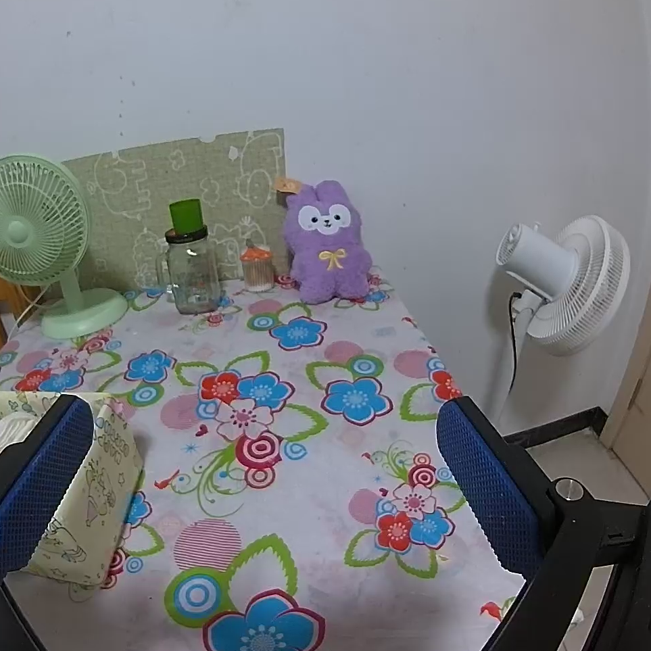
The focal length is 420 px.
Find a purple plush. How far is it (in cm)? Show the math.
Location: (321, 228)
Endpoints: (290, 248), (359, 236)
Apparent size = √((359 − 290)² + (248 − 236)²) = 70 px
Actual size ≈ 12.0 cm
Distance from the camera = focal length × actual size ÷ apparent size = 420 × 12.0 ÷ 70 = 72.0 cm
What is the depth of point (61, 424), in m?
0.094
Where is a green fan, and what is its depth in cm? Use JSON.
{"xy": [28, 215], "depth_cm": 53.7}
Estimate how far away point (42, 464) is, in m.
0.081
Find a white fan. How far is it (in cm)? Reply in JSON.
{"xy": [576, 273], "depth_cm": 61.2}
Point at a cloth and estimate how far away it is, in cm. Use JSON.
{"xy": [302, 542], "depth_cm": 29.0}
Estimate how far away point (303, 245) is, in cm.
69.2
